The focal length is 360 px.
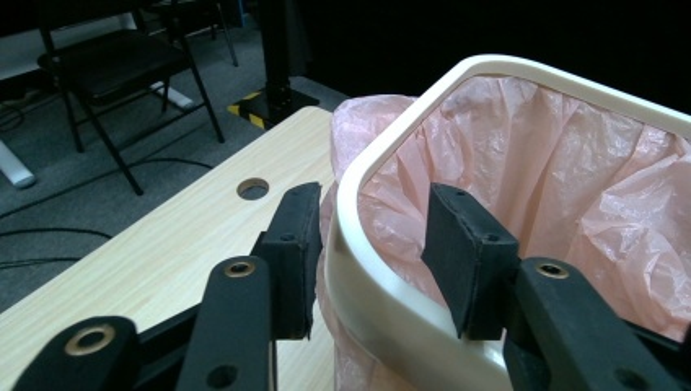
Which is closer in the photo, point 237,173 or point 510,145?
point 510,145

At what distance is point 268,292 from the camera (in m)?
0.06

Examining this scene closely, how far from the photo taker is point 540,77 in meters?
0.19

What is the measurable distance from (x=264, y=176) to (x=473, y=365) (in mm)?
528

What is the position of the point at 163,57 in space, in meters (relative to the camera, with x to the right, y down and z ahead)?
(-0.673, -0.512, 1.304)

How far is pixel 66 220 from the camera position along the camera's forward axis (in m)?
1.28

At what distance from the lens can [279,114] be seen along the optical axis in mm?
1741

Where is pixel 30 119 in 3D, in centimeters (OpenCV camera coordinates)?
(-152.4, -36.8, 169.7)

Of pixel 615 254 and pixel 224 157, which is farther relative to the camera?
pixel 224 157

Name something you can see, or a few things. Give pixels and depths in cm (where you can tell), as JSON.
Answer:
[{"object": "bag", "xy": [572, 163], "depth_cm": 19.1}, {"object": "ring", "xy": [507, 69]}]

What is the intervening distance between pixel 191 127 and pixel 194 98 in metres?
0.24

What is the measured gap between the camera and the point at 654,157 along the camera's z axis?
170 millimetres

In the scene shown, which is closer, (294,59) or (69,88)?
(69,88)

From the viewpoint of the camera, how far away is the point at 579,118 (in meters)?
0.19

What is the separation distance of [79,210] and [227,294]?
5.229 ft

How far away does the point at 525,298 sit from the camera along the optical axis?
64mm

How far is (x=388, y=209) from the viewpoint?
0.12 m

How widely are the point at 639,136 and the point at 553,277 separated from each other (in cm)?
16.2
